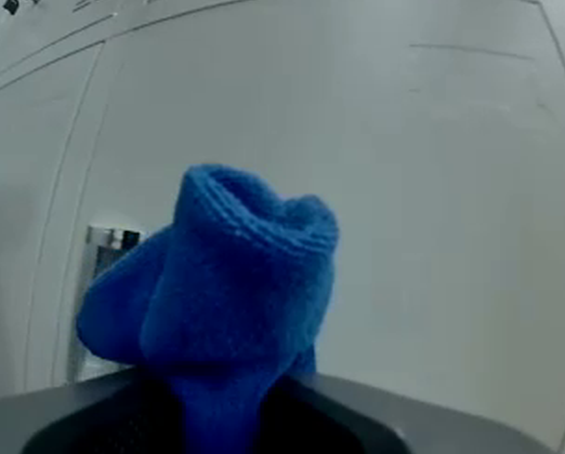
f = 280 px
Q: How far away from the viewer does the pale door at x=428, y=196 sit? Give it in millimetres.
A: Somewhere near 107 mm.
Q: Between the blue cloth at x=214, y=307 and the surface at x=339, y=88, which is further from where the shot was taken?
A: It would be the surface at x=339, y=88.
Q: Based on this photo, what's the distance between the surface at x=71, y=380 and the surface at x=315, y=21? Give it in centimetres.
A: Around 24.1 cm, point to point.
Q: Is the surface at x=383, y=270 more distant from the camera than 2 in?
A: Yes.
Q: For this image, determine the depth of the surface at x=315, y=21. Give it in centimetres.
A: Its depth is about 13.2 cm.
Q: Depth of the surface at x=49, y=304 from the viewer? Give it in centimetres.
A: Maybe 13.1 cm.
